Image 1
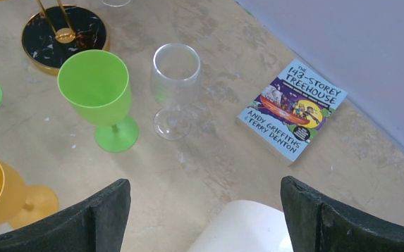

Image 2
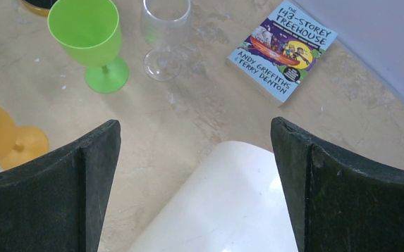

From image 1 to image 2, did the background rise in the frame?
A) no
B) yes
B
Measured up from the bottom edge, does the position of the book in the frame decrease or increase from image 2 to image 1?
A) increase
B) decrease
B
